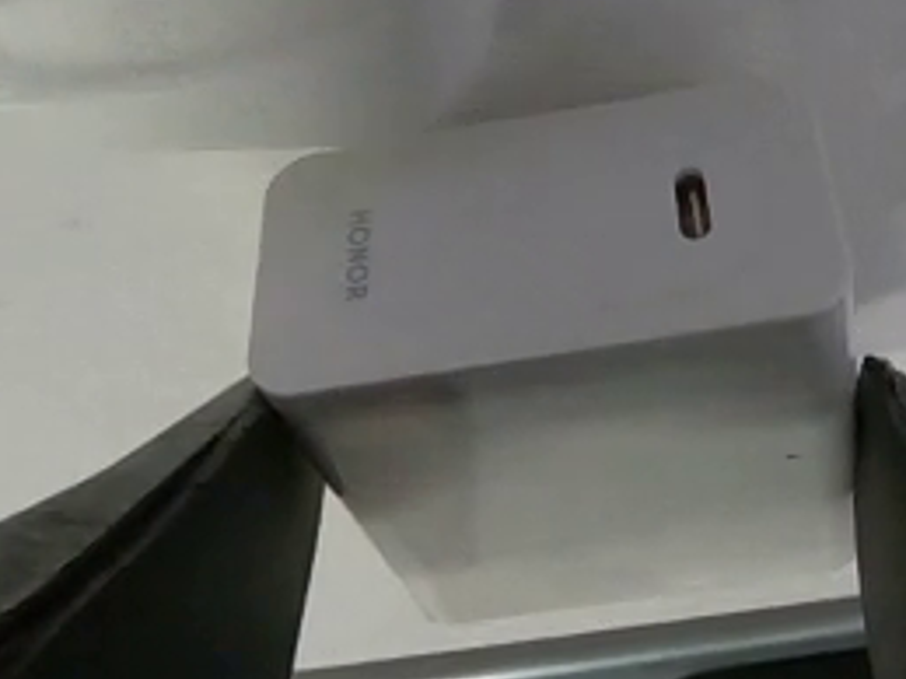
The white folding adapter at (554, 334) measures 5 centimetres across.
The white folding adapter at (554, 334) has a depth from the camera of 12 centimetres.
